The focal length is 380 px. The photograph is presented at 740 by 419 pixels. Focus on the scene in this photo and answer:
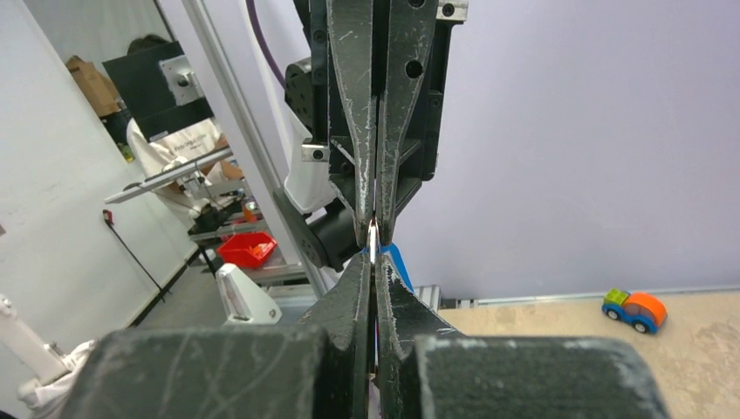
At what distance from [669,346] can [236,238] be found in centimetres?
129.5

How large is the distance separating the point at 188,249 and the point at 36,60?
5.077ft

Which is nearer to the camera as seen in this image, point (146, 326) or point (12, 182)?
point (12, 182)

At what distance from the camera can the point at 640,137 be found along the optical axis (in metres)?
0.667

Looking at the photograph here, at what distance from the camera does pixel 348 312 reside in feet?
0.282

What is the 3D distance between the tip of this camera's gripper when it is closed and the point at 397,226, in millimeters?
750

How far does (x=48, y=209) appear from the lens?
213.4 centimetres

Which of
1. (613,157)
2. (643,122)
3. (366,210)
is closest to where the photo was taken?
(366,210)

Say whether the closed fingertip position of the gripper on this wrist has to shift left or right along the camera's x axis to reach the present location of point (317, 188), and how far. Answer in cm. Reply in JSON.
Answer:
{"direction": "left", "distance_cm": 7.3}

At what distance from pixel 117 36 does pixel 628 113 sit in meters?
3.496

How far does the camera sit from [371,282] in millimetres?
111

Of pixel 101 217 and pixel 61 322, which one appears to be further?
pixel 101 217

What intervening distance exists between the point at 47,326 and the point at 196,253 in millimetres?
1166

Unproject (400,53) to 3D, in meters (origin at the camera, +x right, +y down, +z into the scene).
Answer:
(0.011, -0.073, 0.172)

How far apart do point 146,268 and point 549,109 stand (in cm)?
286.8

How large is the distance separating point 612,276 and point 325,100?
83.7 centimetres

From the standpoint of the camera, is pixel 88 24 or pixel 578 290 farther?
pixel 88 24

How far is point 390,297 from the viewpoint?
96mm

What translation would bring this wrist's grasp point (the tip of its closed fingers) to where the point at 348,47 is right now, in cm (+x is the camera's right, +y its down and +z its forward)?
(-1.1, -10.2, 2.3)

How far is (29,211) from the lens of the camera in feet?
6.713

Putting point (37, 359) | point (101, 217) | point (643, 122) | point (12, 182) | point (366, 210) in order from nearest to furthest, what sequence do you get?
point (366, 210)
point (643, 122)
point (37, 359)
point (12, 182)
point (101, 217)

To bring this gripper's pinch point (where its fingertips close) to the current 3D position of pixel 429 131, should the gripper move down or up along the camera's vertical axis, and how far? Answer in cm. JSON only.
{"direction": "up", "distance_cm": 7.2}

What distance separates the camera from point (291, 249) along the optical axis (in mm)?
1114

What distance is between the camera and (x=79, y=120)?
7.810 feet

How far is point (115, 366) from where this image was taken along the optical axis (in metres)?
0.031

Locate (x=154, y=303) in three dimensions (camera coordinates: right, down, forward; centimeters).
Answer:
(-159.1, 63.5, 269.3)

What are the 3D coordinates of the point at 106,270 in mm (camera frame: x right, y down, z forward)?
(-1735, 355, 2402)
